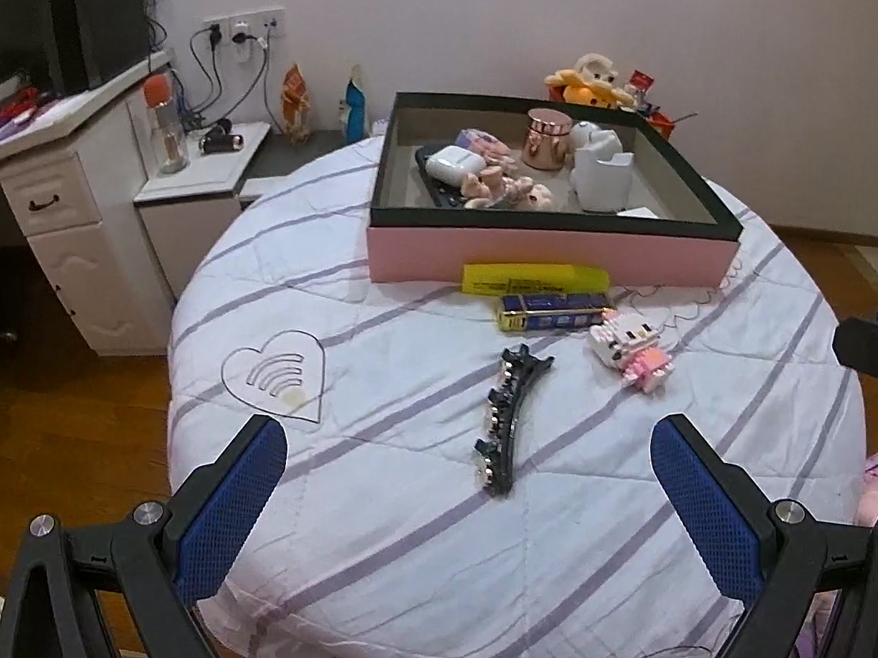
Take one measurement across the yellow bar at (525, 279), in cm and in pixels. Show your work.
Real size ≈ 10.6 cm
Edges: (461, 279), (609, 279)
Size in the image = 609 - 461 = 148 px
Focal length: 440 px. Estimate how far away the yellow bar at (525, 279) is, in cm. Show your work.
Distance from the camera = focal length × real size / size in the image = 440 × 10.6 / 148 = 31.5 cm
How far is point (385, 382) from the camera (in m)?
0.240
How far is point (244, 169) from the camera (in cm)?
97.3
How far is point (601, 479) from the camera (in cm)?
20.5
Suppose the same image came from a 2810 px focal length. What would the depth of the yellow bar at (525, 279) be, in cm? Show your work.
Distance from the camera = focal length × real size / size in the image = 2810 × 10.6 / 148 = 201.3 cm
